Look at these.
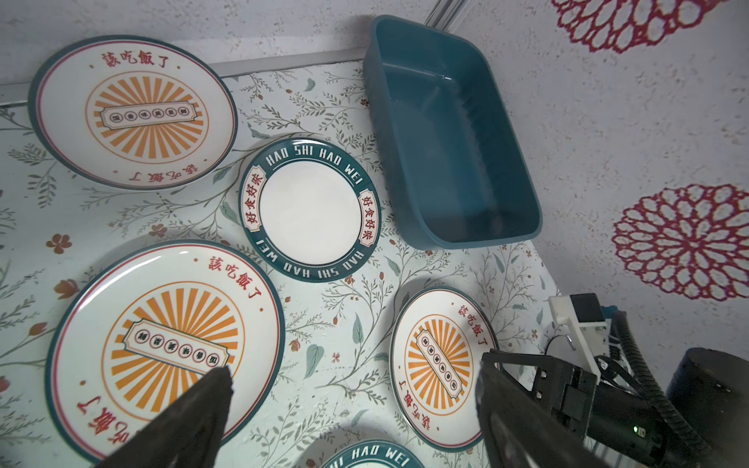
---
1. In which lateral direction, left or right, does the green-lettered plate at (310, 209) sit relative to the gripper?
I'd say left.
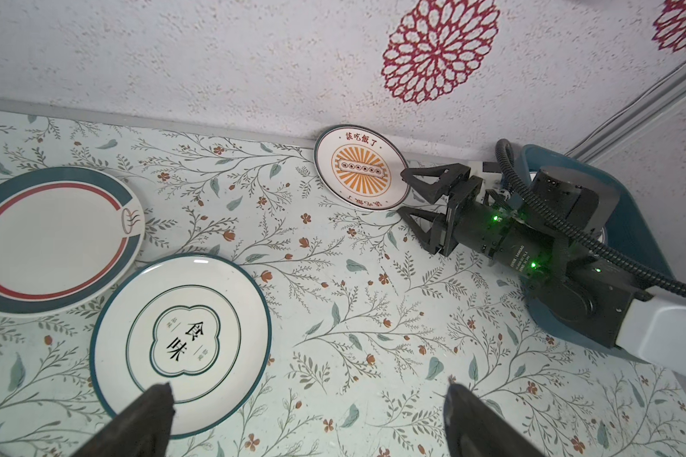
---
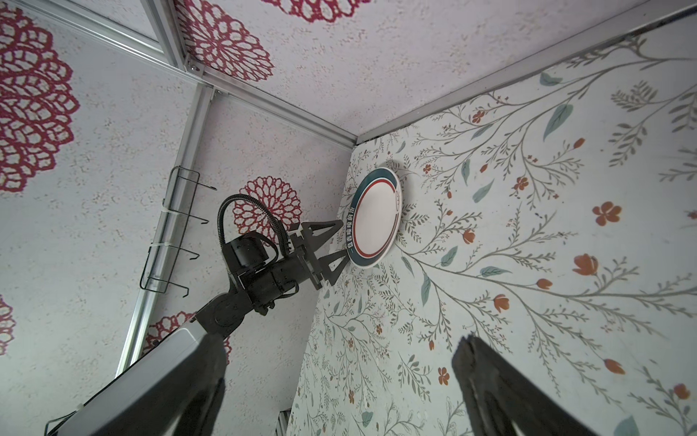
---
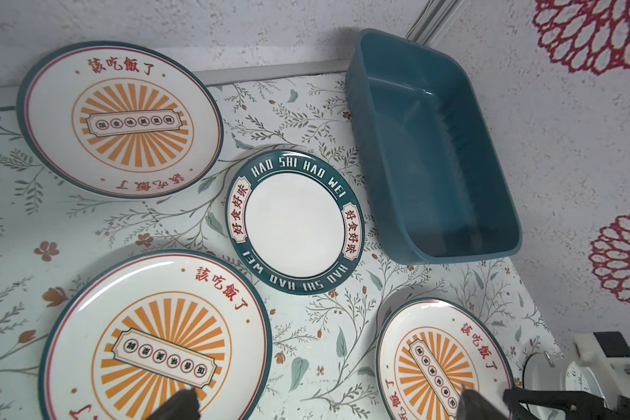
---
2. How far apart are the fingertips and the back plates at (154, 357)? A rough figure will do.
Around 23 centimetres to the back plates at (154, 357).
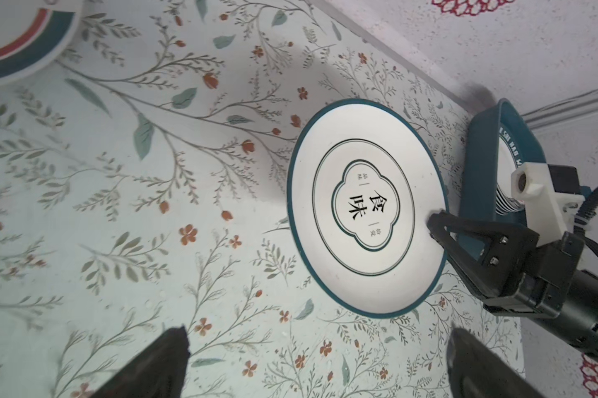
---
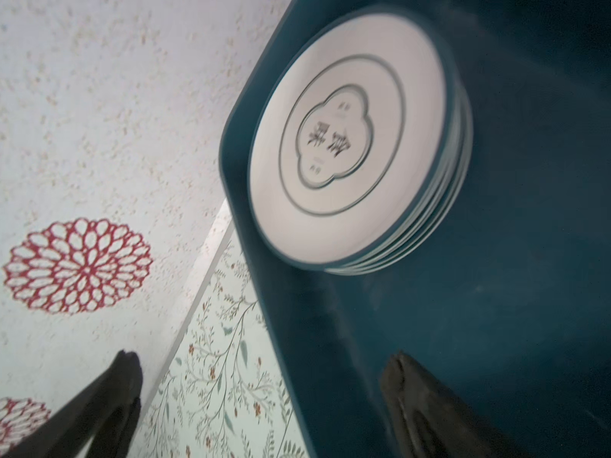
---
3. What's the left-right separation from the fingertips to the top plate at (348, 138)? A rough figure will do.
Estimate: 6 centimetres right.
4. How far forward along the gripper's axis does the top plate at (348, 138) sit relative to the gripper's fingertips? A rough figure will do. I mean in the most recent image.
Around 14 centimetres to go.
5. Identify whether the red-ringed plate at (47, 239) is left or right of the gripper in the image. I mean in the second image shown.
Left, as far as I can tell.
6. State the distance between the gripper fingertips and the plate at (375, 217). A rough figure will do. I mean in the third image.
approx 38 centimetres
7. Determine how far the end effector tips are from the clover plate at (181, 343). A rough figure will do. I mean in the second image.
About 27 centimetres.
